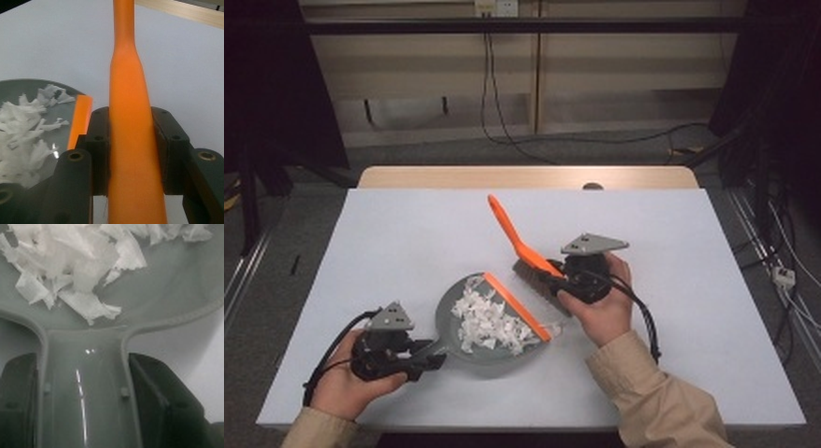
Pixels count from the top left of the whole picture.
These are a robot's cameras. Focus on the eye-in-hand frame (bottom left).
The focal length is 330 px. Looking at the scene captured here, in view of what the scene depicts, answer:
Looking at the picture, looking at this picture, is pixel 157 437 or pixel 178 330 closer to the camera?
pixel 157 437

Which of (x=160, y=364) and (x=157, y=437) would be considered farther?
(x=160, y=364)

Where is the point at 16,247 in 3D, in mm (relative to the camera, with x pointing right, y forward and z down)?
(-46, 156, -42)

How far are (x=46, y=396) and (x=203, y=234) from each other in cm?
13.5

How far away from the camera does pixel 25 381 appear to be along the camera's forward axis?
8.2 cm

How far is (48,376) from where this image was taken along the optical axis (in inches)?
3.60

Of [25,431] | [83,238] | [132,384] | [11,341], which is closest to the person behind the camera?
[25,431]

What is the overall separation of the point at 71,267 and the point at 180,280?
0.181 feet

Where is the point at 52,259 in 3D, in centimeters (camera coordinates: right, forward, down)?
(-2.7, 15.3, -3.5)

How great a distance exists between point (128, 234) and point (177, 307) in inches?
1.89

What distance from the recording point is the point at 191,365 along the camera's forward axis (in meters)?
0.164

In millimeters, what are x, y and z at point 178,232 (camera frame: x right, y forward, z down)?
(33, 187, -54)

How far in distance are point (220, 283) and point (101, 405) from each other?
0.331 ft

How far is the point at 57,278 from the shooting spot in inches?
5.94

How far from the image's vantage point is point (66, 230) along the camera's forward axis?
15.6 centimetres

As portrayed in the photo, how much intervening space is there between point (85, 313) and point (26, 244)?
0.045 meters

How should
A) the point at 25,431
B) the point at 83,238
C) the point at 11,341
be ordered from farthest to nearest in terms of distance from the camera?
the point at 83,238
the point at 11,341
the point at 25,431

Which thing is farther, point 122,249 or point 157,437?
point 122,249

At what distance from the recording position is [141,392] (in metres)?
0.088

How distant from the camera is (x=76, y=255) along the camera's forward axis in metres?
0.156

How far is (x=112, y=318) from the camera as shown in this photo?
0.487 feet

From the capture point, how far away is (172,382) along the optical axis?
0.087m

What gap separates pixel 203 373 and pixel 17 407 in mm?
113
